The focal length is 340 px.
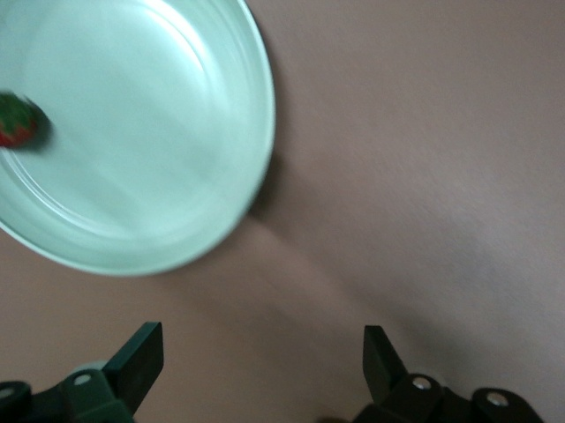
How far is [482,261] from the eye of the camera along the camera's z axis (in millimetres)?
226

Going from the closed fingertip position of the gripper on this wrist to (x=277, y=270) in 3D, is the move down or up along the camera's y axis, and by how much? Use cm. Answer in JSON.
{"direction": "up", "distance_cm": 2.4}

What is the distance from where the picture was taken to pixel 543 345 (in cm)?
24.3

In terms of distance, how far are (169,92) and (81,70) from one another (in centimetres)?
5.4

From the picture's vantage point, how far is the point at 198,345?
259 millimetres

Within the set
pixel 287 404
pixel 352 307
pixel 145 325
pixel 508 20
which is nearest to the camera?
pixel 145 325

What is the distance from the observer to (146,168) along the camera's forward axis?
216mm

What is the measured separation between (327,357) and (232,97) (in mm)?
195

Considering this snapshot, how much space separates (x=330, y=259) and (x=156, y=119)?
142 millimetres

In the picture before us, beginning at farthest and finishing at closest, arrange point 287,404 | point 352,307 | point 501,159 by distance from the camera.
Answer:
point 287,404, point 352,307, point 501,159

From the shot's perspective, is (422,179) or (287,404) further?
(287,404)

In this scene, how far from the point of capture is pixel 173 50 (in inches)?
7.67

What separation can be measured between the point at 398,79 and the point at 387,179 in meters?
0.058

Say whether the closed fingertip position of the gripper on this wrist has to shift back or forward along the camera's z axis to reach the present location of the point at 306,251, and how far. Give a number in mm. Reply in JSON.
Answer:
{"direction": "forward", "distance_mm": 67}

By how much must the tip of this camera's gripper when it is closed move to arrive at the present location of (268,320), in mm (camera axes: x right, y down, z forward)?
(-2, 14, 84)

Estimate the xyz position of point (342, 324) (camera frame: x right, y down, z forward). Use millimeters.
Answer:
(41, 79, 247)

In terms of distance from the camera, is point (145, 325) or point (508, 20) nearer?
point (145, 325)

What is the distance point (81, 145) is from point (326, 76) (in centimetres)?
15.7

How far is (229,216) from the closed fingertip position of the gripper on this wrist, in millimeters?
75

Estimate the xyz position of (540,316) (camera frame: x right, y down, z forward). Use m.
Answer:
(0.178, 0.071, 0.236)

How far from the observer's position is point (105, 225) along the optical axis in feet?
0.739

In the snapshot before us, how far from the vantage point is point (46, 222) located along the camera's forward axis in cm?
22.0

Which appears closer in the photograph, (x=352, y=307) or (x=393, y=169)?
(x=393, y=169)

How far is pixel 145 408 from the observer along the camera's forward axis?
28.1 centimetres

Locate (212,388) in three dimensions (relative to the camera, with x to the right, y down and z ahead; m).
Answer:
(-0.058, 0.138, 0.270)

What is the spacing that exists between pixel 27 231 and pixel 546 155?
1.062ft

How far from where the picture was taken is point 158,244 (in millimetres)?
218
